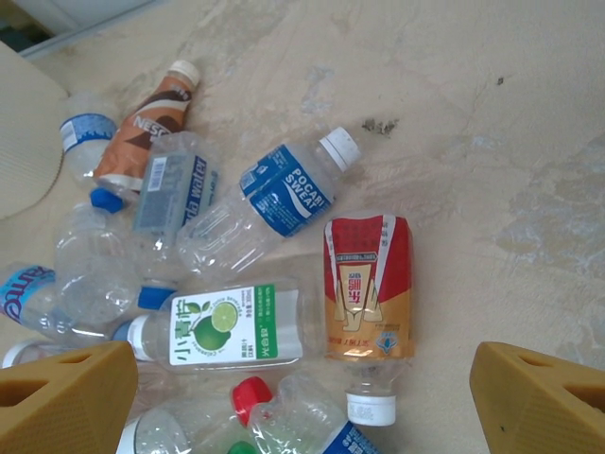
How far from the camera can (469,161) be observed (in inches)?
11.25

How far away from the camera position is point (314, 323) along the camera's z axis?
0.931 feet

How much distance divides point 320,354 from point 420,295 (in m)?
0.086

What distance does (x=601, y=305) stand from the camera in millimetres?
227

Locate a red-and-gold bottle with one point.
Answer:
[367,288]

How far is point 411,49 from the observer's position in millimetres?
336

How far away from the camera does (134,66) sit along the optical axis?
1.629ft

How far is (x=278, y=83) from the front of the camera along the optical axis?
386mm

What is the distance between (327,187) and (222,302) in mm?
119

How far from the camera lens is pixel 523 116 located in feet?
0.918

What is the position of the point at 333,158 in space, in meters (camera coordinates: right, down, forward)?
(0.025, -0.050, 0.283)

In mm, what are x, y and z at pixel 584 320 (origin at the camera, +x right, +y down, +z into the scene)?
(176, 59, 229)

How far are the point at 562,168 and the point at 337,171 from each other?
0.519 ft

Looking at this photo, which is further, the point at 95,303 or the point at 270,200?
the point at 95,303

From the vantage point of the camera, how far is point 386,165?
31.1cm

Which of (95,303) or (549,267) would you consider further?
(95,303)

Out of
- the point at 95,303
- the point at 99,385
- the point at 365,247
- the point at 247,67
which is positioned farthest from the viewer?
the point at 247,67

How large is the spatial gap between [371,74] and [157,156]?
213 millimetres
